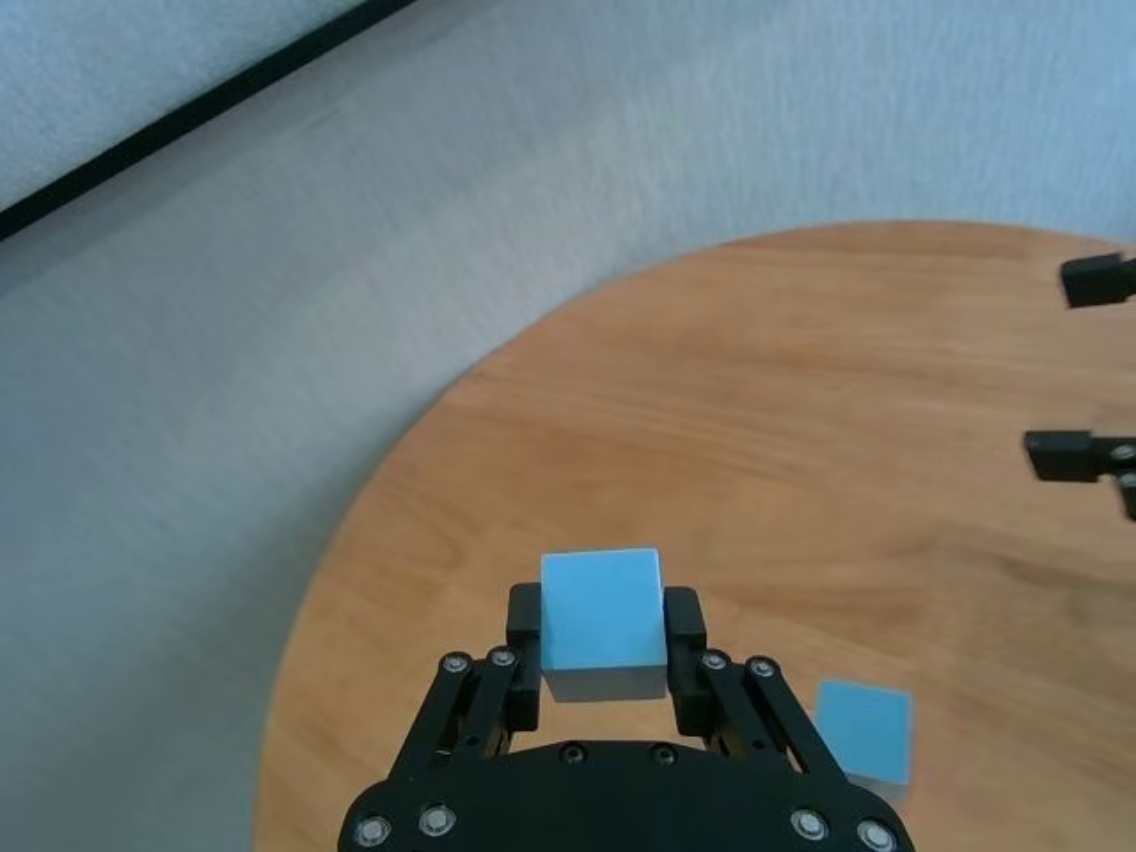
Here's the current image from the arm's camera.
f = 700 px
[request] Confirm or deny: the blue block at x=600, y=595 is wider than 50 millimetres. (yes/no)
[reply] No
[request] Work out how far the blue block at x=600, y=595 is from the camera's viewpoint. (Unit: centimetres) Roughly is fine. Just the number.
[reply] 16
